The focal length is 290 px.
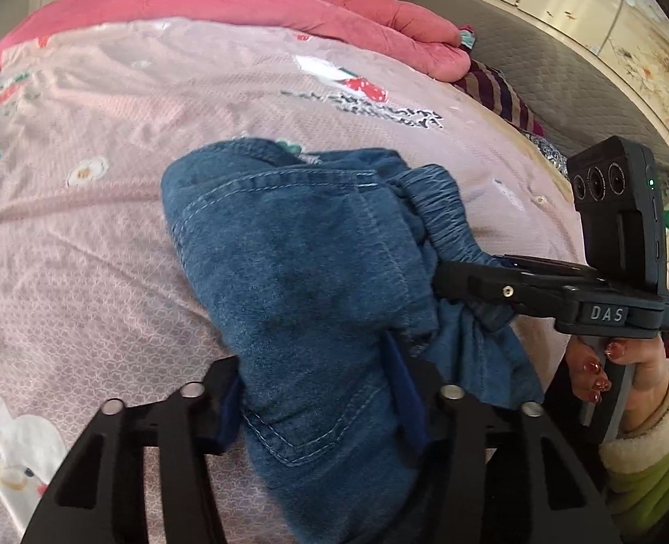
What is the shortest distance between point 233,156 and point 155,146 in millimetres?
116

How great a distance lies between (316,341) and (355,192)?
0.06 meters

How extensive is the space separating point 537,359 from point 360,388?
0.648 feet

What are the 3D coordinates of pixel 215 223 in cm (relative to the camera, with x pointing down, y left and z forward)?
(-1.7, 4.2, 9.4)

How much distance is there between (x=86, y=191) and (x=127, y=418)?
6.12 inches

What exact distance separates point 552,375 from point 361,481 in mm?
251

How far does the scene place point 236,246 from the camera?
0.09m

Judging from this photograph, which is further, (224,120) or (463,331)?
(224,120)

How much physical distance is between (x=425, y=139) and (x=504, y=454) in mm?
354

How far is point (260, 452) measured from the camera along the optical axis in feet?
0.27

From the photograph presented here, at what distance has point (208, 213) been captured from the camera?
0.312ft

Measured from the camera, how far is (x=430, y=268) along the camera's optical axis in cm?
13.7

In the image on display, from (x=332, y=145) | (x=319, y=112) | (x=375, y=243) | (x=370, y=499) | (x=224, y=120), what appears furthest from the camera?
(x=319, y=112)

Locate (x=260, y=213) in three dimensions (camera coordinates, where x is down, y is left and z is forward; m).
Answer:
(-0.021, 0.026, 0.098)

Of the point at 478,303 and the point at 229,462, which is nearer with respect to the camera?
the point at 229,462

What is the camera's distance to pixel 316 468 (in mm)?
80

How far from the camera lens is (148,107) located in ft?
0.61

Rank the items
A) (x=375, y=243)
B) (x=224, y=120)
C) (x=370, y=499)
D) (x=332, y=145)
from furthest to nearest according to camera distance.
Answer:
(x=332, y=145)
(x=224, y=120)
(x=375, y=243)
(x=370, y=499)

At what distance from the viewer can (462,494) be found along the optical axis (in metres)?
0.04

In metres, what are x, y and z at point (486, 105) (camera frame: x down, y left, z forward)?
(-0.658, -0.617, 0.874)

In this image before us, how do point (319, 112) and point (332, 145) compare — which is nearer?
point (332, 145)

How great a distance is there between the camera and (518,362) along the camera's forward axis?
141mm

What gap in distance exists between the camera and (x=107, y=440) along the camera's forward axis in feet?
0.15
